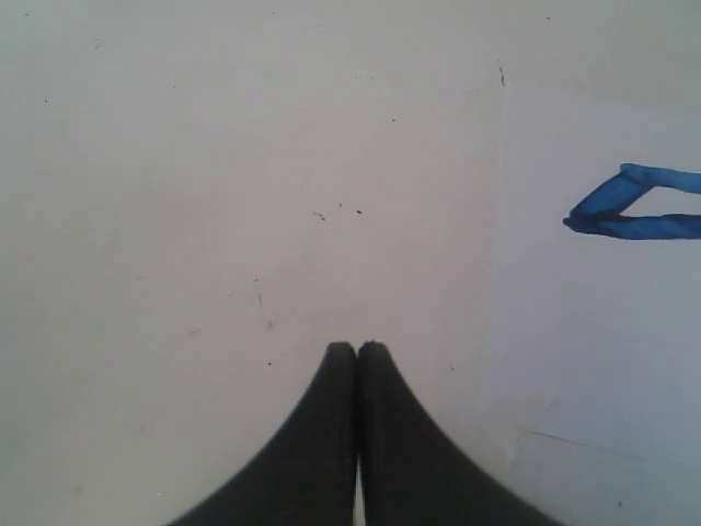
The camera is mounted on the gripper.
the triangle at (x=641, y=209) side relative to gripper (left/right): right
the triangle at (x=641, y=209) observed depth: 0.35 m
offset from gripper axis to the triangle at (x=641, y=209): 0.19 m right, 0.03 m down
